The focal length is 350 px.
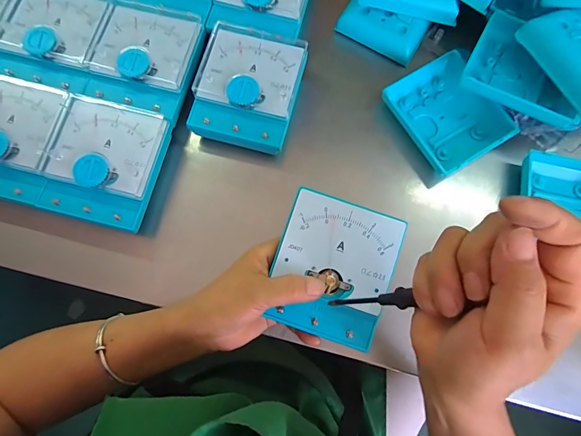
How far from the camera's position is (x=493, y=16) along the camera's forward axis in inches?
14.14

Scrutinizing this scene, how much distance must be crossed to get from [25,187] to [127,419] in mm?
237

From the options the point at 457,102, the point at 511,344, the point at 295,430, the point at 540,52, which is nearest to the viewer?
the point at 511,344

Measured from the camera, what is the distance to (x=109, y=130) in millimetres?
336

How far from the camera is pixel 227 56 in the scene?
355 millimetres

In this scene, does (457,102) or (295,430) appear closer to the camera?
(295,430)

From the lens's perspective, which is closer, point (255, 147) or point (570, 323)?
point (570, 323)

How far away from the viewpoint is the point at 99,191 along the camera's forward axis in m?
0.323

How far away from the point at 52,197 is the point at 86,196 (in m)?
0.032

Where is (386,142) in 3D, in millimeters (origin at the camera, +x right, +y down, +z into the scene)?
(104, -82, 377)

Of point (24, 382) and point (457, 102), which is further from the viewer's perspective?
point (457, 102)

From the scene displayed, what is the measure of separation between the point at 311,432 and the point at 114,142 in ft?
1.005

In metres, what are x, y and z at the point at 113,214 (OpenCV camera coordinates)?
(-0.165, -0.003, 0.324)

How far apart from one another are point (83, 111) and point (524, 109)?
0.437 m

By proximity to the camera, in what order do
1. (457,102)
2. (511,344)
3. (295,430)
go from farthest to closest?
1. (457,102)
2. (295,430)
3. (511,344)

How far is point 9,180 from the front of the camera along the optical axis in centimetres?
32.8

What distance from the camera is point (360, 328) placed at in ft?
0.935

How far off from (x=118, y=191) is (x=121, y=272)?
2.262 ft

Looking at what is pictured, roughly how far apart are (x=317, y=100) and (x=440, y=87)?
137mm

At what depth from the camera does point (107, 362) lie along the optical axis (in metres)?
0.280

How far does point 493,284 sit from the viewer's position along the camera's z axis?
0.169m

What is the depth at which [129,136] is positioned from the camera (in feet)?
1.095

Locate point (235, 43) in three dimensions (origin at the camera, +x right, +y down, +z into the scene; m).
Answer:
(-0.057, -0.181, 0.359)
